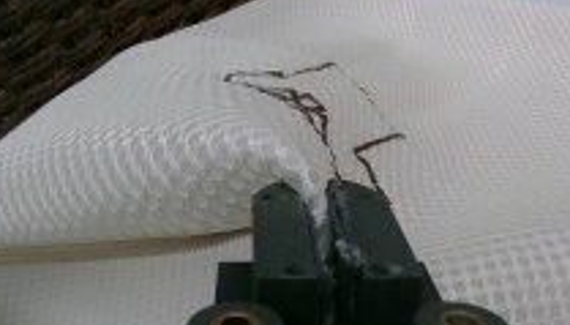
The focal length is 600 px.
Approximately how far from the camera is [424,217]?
211 millimetres

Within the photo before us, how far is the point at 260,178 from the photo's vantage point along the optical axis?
117 millimetres

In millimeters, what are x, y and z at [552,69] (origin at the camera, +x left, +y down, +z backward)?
(-116, -40, -263)

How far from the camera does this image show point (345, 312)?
8.2 cm

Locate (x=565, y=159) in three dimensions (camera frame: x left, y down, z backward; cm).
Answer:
(-10.7, -0.1, -22.6)

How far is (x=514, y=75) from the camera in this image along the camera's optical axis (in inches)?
10.44

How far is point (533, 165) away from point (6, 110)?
21.5 centimetres

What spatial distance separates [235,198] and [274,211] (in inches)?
1.01

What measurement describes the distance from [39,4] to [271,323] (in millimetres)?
223

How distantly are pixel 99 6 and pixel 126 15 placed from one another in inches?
0.64

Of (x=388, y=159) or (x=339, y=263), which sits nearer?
(x=339, y=263)

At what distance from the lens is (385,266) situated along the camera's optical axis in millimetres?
79

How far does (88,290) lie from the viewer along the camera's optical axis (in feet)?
0.561

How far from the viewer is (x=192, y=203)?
0.121 m

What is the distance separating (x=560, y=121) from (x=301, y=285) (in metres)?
0.199

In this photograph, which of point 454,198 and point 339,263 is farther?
point 454,198

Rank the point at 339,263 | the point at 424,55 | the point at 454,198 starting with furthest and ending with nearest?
the point at 424,55
the point at 454,198
the point at 339,263

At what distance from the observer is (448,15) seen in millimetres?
298

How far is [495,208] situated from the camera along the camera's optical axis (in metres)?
0.212

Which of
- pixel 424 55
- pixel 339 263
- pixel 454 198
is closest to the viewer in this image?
pixel 339 263

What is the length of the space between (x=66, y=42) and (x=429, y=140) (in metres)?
0.163

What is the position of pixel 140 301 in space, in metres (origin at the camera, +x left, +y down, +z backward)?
(0.042, 0.041, -0.171)

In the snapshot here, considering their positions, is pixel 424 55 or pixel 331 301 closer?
pixel 331 301
